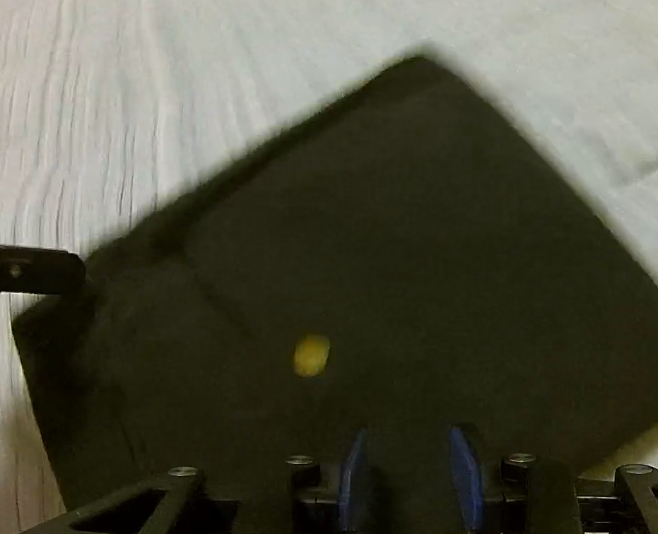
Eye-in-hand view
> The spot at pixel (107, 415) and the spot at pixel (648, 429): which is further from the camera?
The spot at pixel (107, 415)
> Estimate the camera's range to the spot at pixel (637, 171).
26.2 cm
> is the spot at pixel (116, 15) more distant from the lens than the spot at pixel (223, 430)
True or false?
True
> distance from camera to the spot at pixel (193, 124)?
36.6 cm
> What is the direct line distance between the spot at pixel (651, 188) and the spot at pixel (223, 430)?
25.6 cm
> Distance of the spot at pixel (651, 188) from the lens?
25.1 cm
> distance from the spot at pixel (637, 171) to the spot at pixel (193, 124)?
29.9 cm
